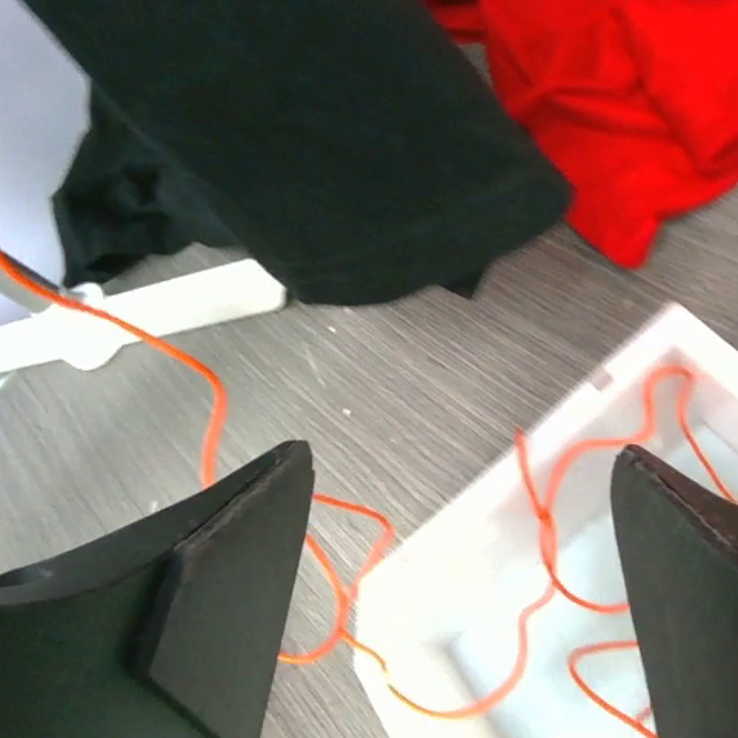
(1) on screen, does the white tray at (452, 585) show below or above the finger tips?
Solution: Below.
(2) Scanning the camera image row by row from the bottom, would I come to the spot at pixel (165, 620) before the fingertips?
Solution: Yes.
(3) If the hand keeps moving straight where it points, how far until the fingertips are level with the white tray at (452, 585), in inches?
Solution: Around 0.4 inches.
